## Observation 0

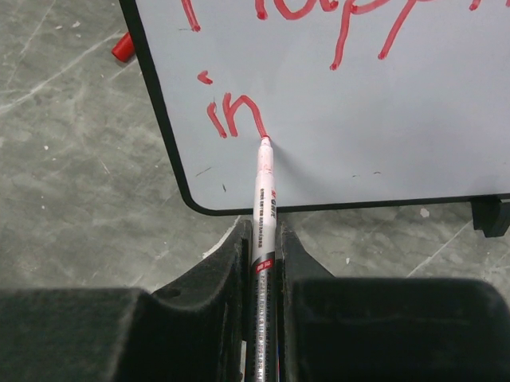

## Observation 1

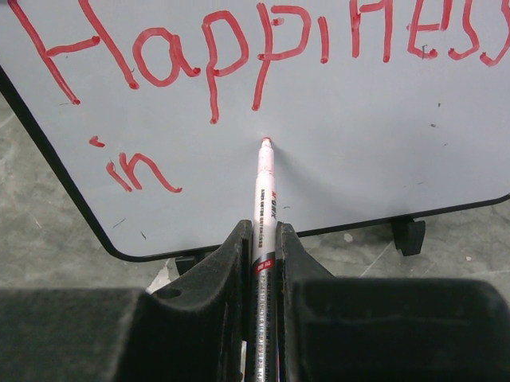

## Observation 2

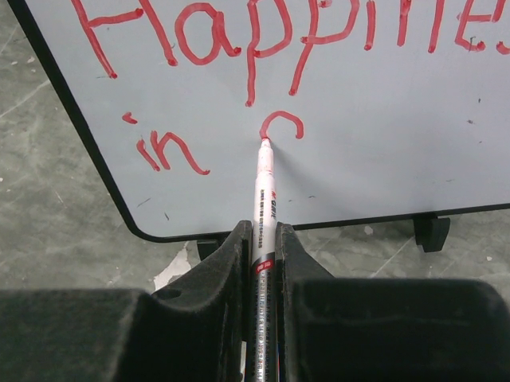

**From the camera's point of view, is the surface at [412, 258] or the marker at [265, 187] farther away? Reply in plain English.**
The more distant is the surface at [412, 258].

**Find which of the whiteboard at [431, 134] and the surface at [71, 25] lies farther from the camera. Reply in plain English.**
That would be the whiteboard at [431, 134].

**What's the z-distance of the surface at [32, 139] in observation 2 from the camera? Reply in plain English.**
Estimated at 28.5 centimeters.

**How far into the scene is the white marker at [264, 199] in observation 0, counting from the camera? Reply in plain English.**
It's 15.2 centimeters away.

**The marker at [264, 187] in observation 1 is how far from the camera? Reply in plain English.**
About 15.8 centimeters from the camera.

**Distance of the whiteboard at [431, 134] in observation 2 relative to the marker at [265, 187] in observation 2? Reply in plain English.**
Just about 10.4 centimeters.

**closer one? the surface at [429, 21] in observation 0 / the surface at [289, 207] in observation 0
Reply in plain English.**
The surface at [429, 21] in observation 0 is the nearer one.

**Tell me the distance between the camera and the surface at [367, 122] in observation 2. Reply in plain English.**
It's 18.0 centimeters away.

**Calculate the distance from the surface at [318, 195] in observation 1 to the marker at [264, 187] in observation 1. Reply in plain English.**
They're about 7.2 centimeters apart.

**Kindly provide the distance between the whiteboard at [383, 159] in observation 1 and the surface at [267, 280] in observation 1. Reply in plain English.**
Best guess: 11.9 centimeters.

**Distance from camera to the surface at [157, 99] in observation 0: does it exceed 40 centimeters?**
Nope

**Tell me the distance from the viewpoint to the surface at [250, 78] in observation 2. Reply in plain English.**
Estimated at 16.1 centimeters.

